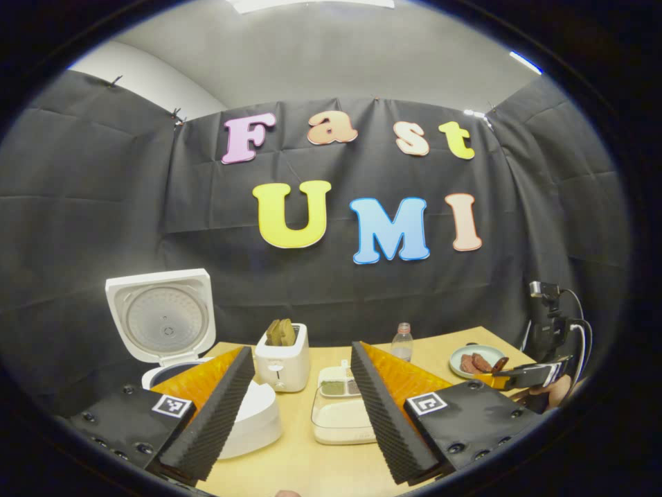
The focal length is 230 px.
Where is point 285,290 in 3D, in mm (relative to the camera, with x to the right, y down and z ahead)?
(-196, 208, 938)

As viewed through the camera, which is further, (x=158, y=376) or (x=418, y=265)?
(x=418, y=265)

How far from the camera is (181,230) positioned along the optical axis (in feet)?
2.962

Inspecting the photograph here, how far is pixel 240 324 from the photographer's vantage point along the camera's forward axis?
925mm

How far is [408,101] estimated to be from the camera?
0.956 m

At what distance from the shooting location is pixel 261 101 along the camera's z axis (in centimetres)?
205.5

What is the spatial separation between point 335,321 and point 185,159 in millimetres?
1217

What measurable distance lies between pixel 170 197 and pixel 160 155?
0.295 meters

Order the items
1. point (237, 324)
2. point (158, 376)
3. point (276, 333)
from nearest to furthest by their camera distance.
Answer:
point (158, 376) → point (276, 333) → point (237, 324)

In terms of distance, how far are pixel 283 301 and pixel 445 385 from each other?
92.3 centimetres

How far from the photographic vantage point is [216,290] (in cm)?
90.9

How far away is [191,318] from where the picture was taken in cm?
44.3

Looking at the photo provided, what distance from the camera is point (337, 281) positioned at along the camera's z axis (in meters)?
0.950

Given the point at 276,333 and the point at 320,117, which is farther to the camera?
the point at 320,117

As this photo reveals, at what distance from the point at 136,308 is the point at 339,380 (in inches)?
24.39

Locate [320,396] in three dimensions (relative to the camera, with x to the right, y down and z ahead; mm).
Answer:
(-11, 490, 510)

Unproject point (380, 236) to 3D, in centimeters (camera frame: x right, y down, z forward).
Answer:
(21.8, -6.2, 94.9)

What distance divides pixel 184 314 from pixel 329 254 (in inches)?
25.31

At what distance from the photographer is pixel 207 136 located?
0.927m

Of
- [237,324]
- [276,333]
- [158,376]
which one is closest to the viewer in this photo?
[158,376]

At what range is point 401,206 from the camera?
948mm

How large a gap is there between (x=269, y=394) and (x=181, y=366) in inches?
10.70

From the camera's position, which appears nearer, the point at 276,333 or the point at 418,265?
the point at 276,333
